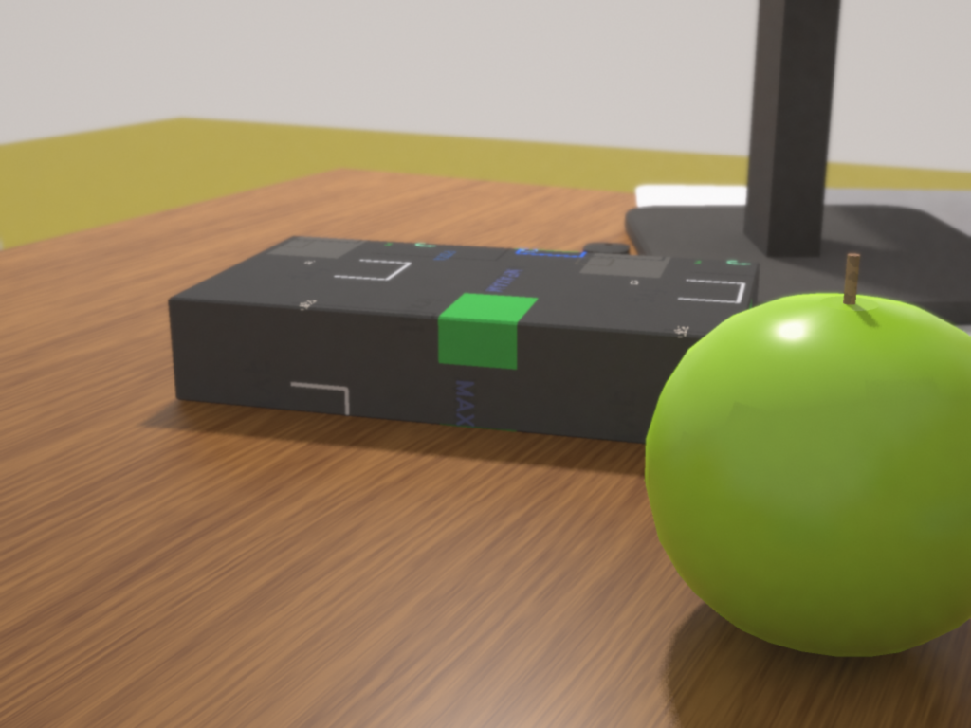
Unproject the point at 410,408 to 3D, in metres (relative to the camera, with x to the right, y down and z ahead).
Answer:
(-0.024, 0.014, 0.394)

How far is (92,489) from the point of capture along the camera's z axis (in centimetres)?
34.6

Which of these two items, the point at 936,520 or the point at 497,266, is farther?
the point at 497,266

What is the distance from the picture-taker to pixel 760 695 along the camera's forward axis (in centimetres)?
24.8

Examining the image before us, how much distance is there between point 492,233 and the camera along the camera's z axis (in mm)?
678

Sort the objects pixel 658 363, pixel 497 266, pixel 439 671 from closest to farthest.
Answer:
pixel 439 671 < pixel 658 363 < pixel 497 266

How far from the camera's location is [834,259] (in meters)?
0.57

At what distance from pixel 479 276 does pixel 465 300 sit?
0.03m

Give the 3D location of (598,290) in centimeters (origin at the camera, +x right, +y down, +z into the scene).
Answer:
(3.8, -2.5, 41.3)

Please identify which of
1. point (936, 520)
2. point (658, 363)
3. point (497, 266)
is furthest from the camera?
point (497, 266)

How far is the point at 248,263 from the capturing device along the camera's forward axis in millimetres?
451

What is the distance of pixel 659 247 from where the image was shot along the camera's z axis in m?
0.60

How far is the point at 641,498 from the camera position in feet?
1.12

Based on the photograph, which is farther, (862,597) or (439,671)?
(439,671)

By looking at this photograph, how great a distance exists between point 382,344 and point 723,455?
0.570 feet

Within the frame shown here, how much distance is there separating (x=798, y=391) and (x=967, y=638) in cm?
8.1

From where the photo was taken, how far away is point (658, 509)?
0.26 m

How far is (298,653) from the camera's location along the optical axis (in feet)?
0.86

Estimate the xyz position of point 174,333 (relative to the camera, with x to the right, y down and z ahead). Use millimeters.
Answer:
(-103, -10, 408)

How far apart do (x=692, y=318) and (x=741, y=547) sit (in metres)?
0.15

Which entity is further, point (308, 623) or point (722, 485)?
point (308, 623)

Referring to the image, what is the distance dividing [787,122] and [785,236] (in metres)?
0.05

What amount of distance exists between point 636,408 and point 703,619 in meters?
0.11
